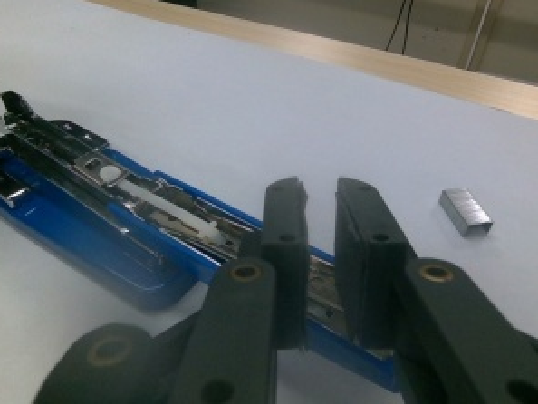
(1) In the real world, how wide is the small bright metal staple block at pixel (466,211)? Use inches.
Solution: Around 0.6 inches
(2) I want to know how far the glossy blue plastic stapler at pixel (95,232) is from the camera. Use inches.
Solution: Around 6.3 inches
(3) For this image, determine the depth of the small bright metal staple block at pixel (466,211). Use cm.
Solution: Around 17.9 centimetres
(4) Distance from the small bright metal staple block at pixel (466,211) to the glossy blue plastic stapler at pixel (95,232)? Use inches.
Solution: Around 6.3 inches
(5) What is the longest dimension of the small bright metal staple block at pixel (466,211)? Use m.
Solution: Around 0.024 metres
